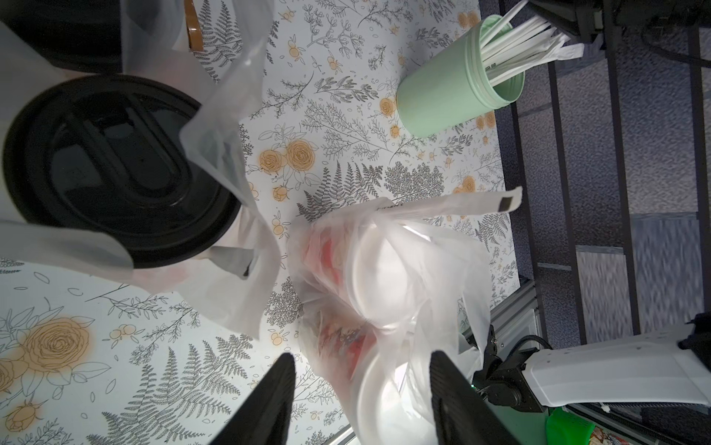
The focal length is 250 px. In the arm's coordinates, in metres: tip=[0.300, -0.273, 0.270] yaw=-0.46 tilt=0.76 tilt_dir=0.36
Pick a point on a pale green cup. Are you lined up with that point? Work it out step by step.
Pale green cup: at (445, 93)
Where the gripper would land if it went straight down: (248, 278)
Gap right in the image ≈ 0.225 m
Gap up in the image ≈ 0.228 m
Image right, in the arm's axes = (cos(yaw), sin(yaw)) = (cos(-0.46), sin(-0.46)) = (0.896, -0.444)
Image up, in the arm's axes = (-sin(yaw), cos(yaw)) = (0.444, 0.896)
Move = gap right * image right + gap up * image up = 0.225 * (0.896, -0.444) + 0.228 * (0.444, 0.896) = (0.303, 0.104) m
Target = tip + move = (0.300, -0.273) + (0.303, 0.104) = (0.603, -0.169) m
Distance to move = sqrt(0.303^2 + 0.104^2) = 0.320 m
Lined up (within 0.02 m)? 0.320 >= 0.02, so no
